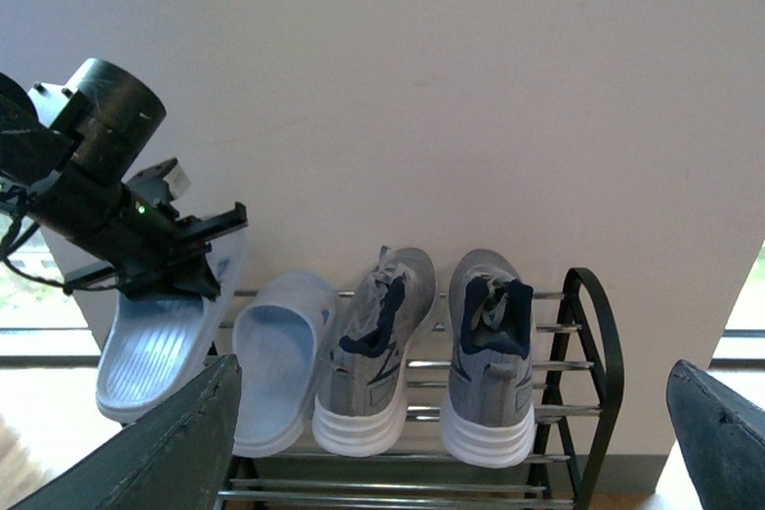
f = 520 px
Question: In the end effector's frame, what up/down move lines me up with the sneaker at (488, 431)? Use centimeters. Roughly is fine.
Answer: It's 26 centimeters down in the gripper's frame.

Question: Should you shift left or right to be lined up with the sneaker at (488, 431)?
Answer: Right, that's it.

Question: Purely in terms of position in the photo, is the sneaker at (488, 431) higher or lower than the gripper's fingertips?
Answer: In the photo, the sneaker at (488, 431) appears lower than the gripper's fingertips.

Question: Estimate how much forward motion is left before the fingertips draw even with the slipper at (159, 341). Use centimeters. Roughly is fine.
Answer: 26 centimeters ahead.

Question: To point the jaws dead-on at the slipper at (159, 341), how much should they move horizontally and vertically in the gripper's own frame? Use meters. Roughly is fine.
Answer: Go 0.22 meters to the left and 0.21 meters down.

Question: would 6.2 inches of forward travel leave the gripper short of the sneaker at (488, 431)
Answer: Yes

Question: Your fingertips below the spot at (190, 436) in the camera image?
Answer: No.

